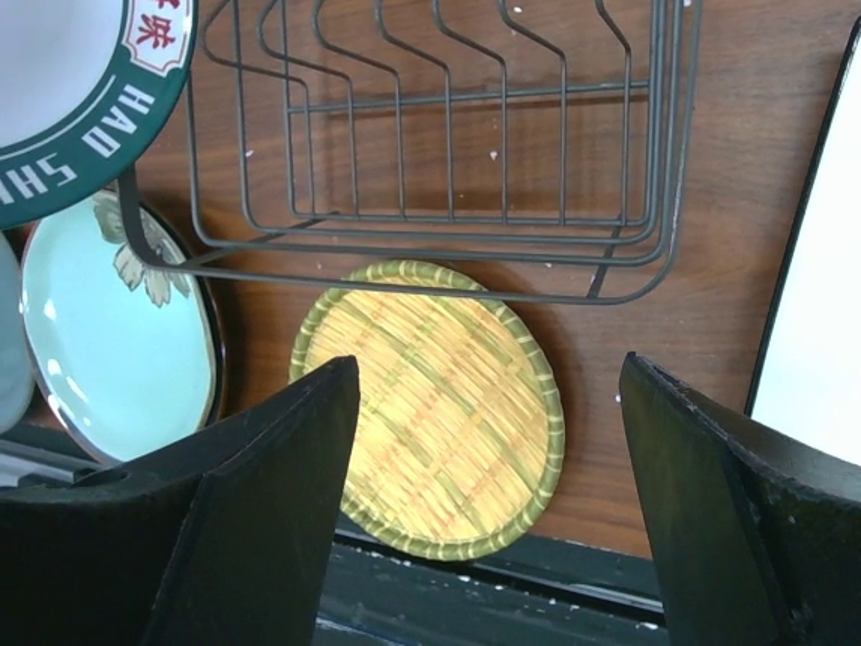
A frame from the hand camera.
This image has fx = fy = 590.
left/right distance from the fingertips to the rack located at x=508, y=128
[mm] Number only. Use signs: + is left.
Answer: -9
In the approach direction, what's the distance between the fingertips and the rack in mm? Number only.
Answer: 187
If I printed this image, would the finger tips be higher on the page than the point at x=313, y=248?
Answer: no
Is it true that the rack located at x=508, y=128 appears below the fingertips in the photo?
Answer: no
